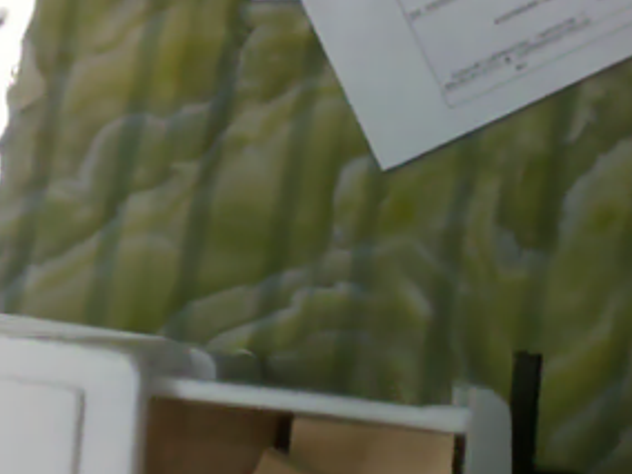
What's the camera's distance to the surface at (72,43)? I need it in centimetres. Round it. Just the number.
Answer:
48
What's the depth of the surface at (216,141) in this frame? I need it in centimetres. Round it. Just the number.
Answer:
47
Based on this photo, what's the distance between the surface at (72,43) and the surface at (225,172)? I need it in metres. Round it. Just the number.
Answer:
0.10
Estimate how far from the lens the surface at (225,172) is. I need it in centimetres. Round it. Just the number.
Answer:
47
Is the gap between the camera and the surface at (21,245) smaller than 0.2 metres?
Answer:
No.
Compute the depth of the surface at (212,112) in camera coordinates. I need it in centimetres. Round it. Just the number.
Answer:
47
